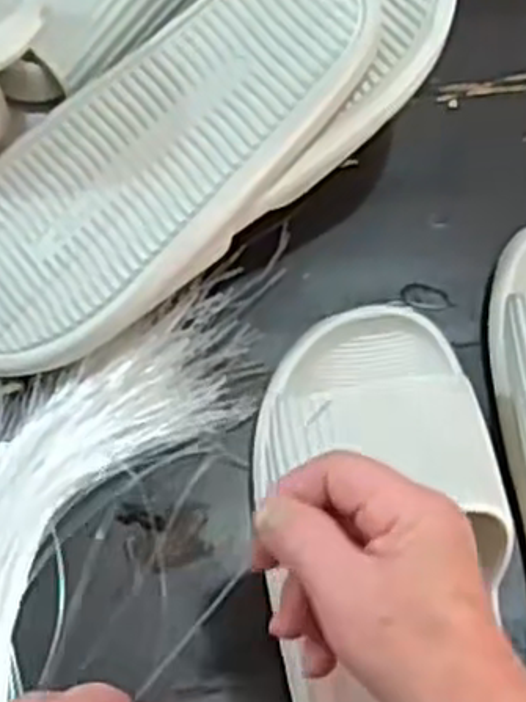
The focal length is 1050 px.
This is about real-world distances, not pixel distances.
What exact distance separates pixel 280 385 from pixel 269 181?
9.8cm

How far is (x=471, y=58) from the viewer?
2.089 feet

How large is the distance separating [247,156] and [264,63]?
45 mm

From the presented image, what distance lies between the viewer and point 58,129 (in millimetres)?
509

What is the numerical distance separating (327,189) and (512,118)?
118 millimetres

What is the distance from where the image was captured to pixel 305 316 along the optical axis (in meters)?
0.55

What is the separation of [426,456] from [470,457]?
20mm

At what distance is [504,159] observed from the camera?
0.59 m

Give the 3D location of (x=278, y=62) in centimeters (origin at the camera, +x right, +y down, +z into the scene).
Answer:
(0.7, -13.3, 48.2)

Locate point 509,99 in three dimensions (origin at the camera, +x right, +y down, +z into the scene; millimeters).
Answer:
(142, -145, 605)

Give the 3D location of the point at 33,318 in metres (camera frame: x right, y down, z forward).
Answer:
(-0.108, -0.016, 0.497)

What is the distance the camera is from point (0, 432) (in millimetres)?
511

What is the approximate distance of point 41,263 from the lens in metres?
0.50

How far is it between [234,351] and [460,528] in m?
0.18

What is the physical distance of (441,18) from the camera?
505 mm

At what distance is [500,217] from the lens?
1.912 ft

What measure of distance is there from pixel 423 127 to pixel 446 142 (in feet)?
0.05

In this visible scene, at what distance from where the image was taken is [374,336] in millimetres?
517
